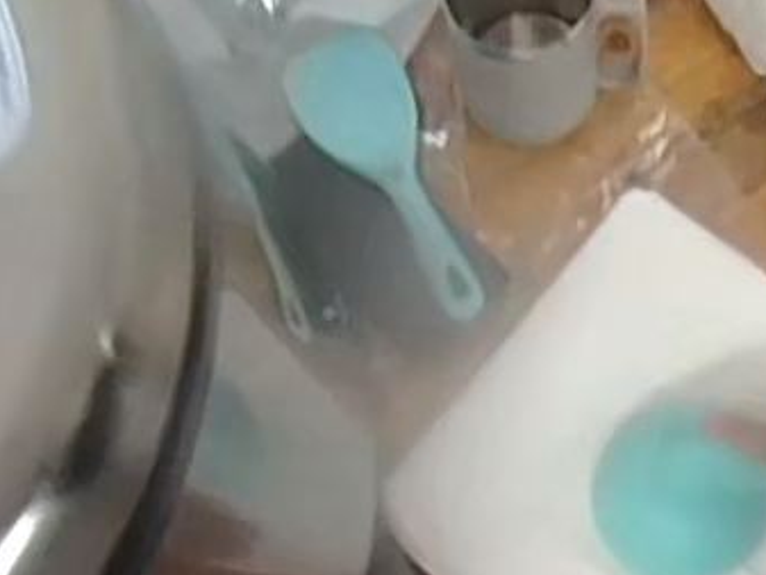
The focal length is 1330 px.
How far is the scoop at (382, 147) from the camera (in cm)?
75.4
